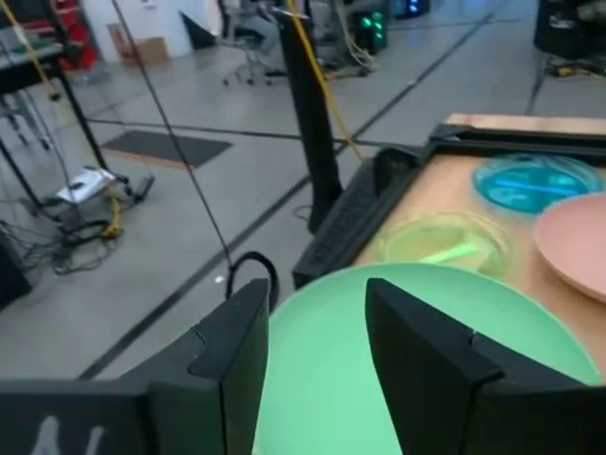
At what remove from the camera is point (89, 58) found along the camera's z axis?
5249 millimetres

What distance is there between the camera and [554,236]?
18.74 inches

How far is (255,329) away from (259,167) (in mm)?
2780

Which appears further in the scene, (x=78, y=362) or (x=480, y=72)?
(x=480, y=72)

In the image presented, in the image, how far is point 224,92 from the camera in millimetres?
4391

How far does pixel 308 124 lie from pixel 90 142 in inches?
73.64

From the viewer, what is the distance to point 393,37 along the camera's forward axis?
502.4cm

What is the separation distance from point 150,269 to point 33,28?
1678mm

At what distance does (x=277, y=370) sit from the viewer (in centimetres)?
31.8

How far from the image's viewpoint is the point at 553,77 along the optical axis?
3.086 metres

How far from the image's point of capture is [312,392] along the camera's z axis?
304 mm

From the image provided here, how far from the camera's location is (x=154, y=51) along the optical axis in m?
5.570

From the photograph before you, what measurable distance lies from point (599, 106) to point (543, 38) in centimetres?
126.7

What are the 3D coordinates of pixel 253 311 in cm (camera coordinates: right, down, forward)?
(-1.0, 1.7, 8.3)

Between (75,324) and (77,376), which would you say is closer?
(77,376)

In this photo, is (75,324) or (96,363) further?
(75,324)

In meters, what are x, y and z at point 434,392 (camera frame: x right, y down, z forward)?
(0.024, 0.030, 0.074)

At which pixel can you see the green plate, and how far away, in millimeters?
(325, 348), 334 millimeters
